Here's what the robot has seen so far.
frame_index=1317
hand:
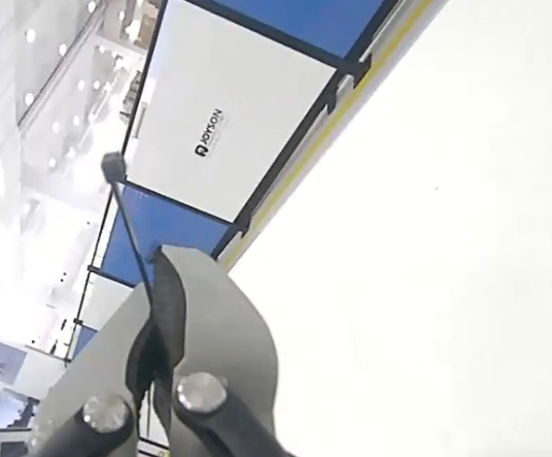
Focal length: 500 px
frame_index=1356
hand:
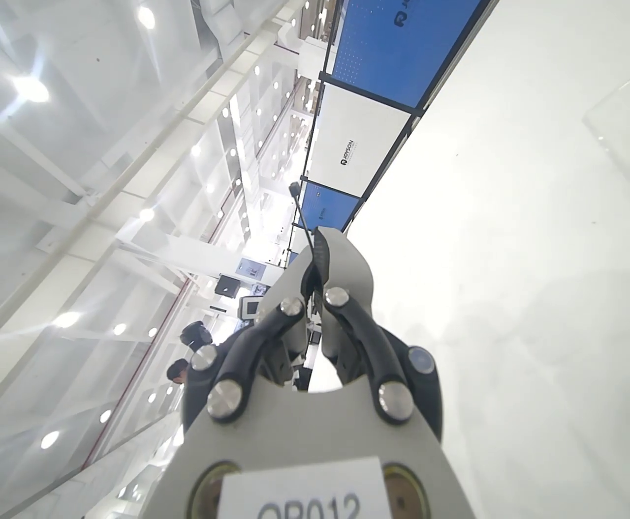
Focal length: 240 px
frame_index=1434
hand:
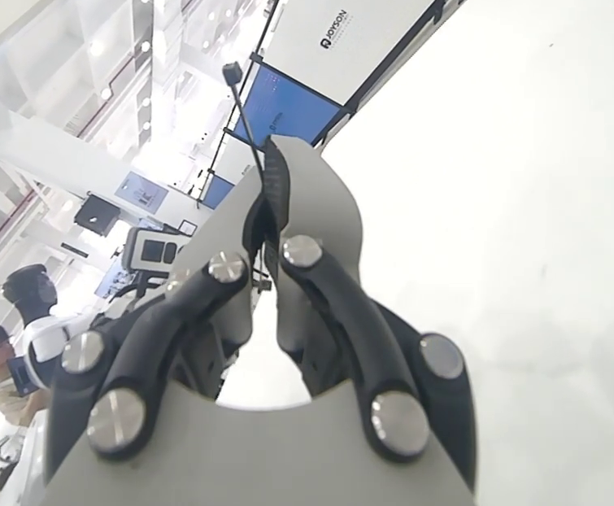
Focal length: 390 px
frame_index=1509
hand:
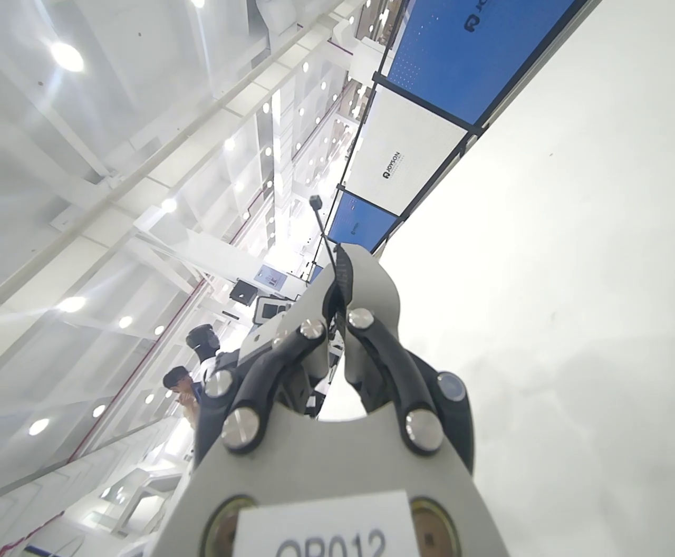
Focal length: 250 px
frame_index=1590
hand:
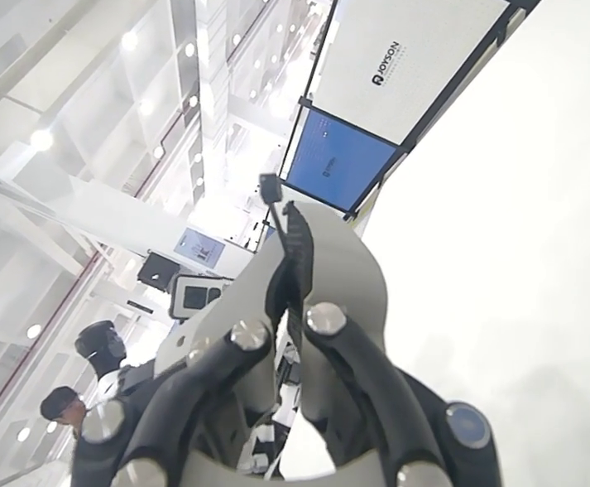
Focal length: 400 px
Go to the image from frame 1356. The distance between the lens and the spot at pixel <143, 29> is 211.5 in.
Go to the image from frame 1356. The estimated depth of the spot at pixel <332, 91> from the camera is 89.4 in.
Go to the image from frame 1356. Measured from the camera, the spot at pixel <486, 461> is 5.3 in away.
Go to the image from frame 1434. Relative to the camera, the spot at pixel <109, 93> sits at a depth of 298.2 in.
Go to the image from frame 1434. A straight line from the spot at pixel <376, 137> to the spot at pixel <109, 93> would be 361.9 in long.
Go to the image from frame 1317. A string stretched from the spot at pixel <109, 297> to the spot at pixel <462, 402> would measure 181.2 in.
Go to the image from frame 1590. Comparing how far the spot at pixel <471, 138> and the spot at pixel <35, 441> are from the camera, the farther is the spot at pixel <35, 441>.
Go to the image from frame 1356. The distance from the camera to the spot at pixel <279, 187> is 356.9 in.
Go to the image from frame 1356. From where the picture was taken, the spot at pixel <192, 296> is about 312.3 in away.
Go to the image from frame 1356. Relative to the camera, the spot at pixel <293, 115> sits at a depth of 368.5 in.
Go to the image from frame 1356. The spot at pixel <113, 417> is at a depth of 257.2 in.
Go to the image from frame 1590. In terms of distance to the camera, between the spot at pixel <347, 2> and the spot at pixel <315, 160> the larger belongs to the spot at pixel <315, 160>.
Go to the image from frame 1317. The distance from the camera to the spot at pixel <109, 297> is 175.7 in.
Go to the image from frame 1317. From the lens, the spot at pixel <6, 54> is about 318.5 in away.
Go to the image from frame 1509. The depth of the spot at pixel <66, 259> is 186.7 in.
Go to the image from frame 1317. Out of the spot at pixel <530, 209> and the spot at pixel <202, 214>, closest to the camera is the spot at pixel <530, 209>.
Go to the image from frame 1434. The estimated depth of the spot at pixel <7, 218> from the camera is 282.7 in.
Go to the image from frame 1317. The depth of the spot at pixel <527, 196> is 11.5 in.
